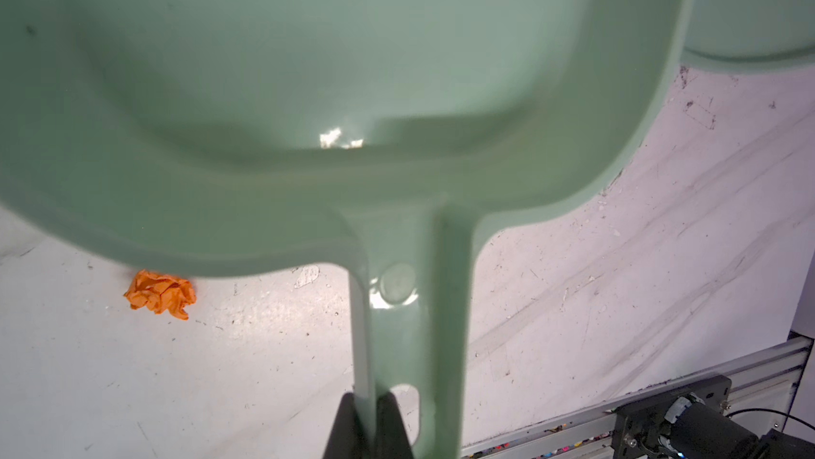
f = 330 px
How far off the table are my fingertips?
136 millimetres
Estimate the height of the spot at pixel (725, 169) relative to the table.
0 millimetres
